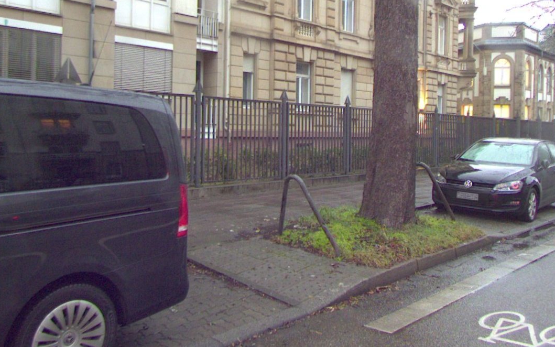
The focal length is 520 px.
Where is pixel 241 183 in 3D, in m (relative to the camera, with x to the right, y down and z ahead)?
(-0.75, 0.19, 10.92)

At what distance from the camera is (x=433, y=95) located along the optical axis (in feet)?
96.4

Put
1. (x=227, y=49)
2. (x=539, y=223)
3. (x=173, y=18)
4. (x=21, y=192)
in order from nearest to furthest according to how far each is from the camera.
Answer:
1. (x=21, y=192)
2. (x=539, y=223)
3. (x=173, y=18)
4. (x=227, y=49)

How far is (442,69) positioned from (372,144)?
24469 millimetres

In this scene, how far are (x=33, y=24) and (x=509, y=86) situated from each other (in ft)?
121

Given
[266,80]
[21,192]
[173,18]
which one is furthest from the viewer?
[266,80]

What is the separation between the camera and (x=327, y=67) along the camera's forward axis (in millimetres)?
22213

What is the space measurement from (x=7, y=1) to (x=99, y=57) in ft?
9.10

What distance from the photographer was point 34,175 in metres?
2.87

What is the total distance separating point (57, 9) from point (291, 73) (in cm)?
945

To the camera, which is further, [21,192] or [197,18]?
[197,18]

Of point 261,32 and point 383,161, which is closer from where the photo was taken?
point 383,161

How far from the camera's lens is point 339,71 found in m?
23.2

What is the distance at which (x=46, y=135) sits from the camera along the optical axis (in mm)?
2939

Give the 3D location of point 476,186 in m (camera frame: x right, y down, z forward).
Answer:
(3.52, 0.21, 9.51)

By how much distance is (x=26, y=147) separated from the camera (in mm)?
2849

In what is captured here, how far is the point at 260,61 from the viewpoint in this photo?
1950 cm

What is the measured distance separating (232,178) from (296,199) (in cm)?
152

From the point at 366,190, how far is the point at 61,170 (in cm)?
516

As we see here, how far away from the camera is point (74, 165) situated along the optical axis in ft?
10.2

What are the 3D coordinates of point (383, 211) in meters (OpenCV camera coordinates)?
(1.44, 0.49, 7.24)

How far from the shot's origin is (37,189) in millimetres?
2898

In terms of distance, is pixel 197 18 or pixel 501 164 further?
pixel 197 18
